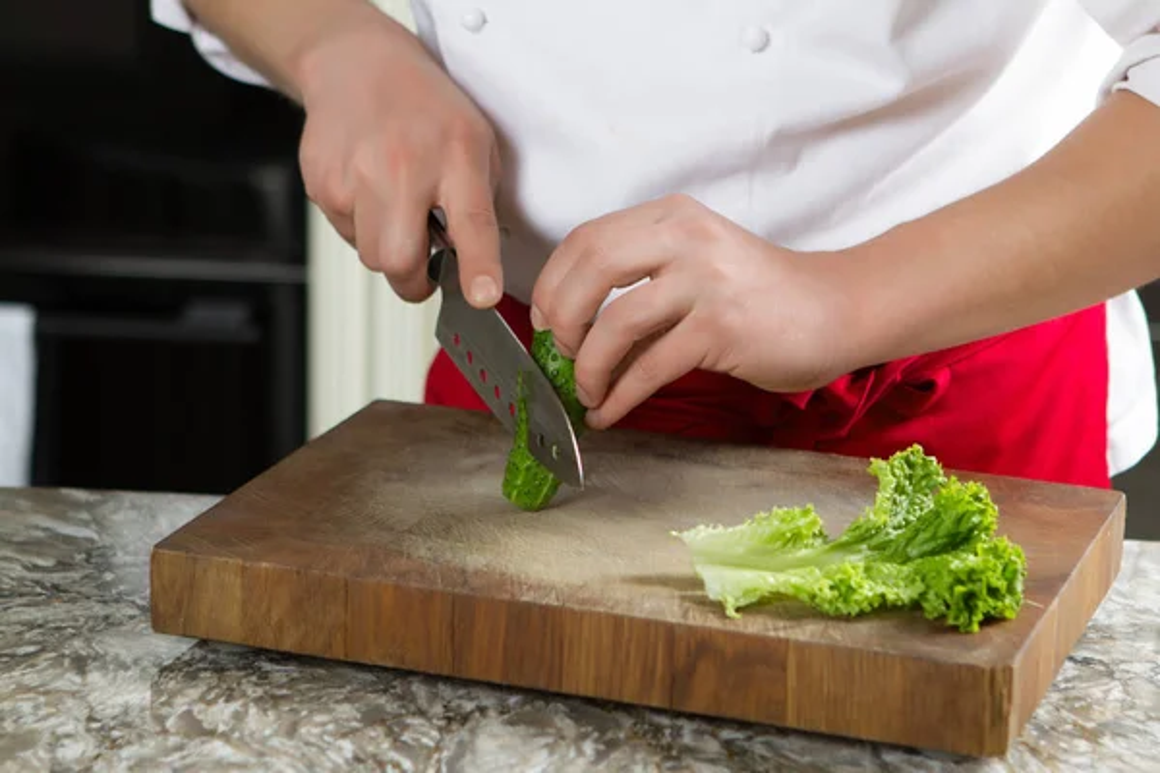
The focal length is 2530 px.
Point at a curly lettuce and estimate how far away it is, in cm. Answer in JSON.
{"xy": [874, 553], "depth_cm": 113.4}
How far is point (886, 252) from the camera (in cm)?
124.3
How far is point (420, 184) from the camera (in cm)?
130.1
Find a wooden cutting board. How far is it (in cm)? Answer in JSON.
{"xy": [615, 580], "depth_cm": 113.6}
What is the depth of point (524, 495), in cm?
123.4
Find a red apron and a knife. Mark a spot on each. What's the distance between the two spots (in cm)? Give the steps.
Red apron: pixel (901, 402), depth: about 138.5 cm
Knife: pixel (499, 364), depth: about 129.9 cm
Gap across the image: about 21.8 cm
Depth gap = 138.5 - 129.9 = 8.6 cm
Total distance = sqrt(gap across the image^2 + depth gap^2) = sqrt(21.8^2 + 8.6^2) = 23.4 cm
